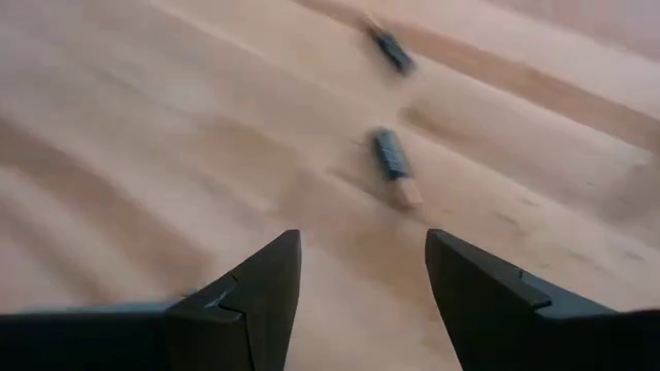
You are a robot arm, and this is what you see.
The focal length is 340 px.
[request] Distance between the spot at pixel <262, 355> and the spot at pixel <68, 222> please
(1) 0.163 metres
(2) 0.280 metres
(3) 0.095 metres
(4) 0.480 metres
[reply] 2
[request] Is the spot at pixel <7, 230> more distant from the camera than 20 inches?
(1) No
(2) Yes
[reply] 1
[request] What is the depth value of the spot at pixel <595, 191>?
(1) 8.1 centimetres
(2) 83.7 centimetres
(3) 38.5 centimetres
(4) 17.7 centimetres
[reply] 4
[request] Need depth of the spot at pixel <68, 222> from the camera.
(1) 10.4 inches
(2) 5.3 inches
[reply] 1
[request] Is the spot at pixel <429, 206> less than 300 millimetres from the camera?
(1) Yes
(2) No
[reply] 1
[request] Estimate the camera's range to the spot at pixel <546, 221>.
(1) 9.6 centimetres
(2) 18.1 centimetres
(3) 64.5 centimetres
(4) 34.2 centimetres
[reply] 2
